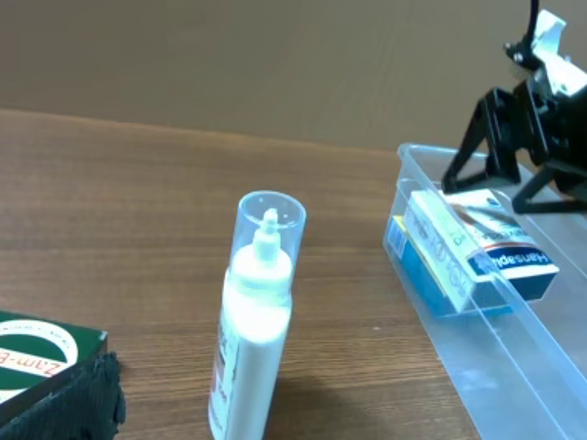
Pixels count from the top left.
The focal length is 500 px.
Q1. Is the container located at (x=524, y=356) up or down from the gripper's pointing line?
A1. down

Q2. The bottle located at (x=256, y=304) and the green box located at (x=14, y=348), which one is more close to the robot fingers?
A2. bottle

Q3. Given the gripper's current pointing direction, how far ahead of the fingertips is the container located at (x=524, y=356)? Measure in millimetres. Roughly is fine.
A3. 136

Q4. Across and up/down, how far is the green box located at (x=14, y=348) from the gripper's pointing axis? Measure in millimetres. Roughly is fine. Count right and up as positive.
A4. [-179, -106]

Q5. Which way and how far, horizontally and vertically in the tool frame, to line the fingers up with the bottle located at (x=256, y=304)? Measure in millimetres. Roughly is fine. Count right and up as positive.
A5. [-46, -61]

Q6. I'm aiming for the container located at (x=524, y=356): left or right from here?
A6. right

